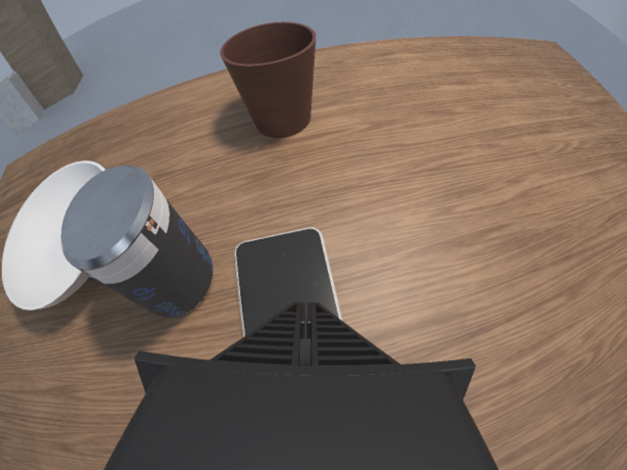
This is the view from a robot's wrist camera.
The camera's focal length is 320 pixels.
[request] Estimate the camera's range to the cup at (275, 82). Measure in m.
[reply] About 0.250 m from the camera.
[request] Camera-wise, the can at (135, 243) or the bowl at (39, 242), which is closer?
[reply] I'd say the can.
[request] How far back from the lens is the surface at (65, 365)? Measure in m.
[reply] It's about 0.221 m away.
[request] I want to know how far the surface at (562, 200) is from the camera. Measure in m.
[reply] 0.262 m.
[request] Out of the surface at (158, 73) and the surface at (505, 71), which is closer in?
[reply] Looks like the surface at (505, 71).
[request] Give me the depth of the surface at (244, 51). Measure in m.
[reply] It's roughly 0.282 m from the lens.
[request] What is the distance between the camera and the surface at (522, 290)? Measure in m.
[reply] Around 0.225 m.
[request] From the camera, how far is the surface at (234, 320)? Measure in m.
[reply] I'd estimate 0.236 m.
